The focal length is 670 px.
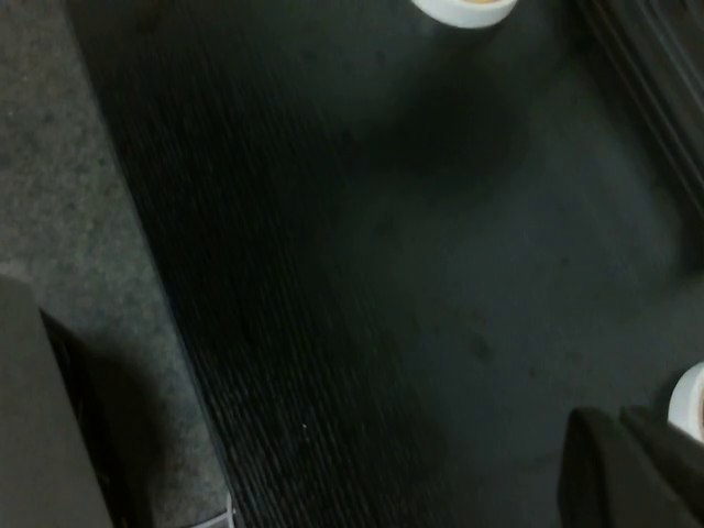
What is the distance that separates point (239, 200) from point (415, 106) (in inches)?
5.19

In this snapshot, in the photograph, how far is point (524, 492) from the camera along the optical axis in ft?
1.158

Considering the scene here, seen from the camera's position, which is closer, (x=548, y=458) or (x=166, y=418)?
(x=548, y=458)

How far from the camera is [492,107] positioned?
43.4 centimetres

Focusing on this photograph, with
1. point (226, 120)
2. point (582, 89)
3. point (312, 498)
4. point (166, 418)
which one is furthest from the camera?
point (166, 418)

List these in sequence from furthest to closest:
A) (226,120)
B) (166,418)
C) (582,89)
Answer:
(166,418), (582,89), (226,120)

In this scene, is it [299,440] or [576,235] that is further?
[576,235]

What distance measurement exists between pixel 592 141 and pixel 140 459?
0.881 metres

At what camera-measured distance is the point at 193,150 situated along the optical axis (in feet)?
1.213

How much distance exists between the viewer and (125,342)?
3.674 ft

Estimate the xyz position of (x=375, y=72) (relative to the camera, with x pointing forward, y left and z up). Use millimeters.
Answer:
(420, -16, 130)

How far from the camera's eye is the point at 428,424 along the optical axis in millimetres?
351

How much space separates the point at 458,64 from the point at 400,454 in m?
0.254

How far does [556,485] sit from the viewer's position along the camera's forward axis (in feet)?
1.177

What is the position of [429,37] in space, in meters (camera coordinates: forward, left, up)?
(0.441, -0.052, 0.158)

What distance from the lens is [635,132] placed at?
1.506ft

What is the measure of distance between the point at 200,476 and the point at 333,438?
82.0 cm

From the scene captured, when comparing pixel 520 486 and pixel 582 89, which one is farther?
pixel 582 89

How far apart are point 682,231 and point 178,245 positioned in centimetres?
32.1

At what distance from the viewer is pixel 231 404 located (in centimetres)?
32.8

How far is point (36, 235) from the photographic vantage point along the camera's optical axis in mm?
1139

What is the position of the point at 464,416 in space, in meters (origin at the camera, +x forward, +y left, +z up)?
(0.358, -0.062, -0.074)

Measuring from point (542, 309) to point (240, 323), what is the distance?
177 millimetres
